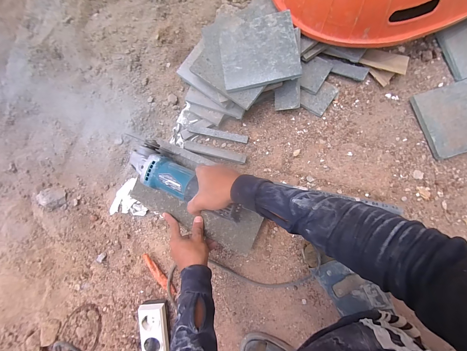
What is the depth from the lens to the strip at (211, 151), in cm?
50.3
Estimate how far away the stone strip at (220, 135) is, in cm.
50.4
